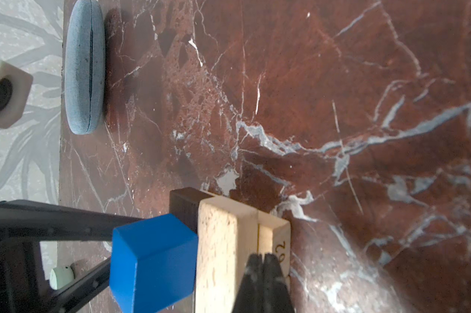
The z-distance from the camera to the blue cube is 11 cm.
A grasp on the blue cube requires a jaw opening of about 5 cm.
